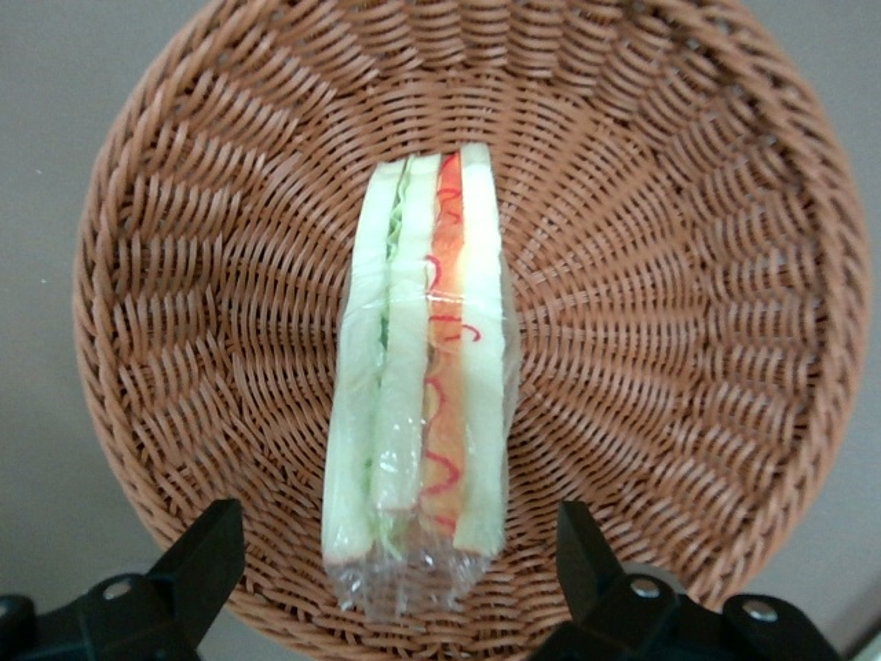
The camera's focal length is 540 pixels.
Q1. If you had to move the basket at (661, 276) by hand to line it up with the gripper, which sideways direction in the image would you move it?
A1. Left

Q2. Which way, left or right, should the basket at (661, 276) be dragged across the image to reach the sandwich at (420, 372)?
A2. Left

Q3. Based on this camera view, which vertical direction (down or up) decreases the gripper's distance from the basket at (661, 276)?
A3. Up

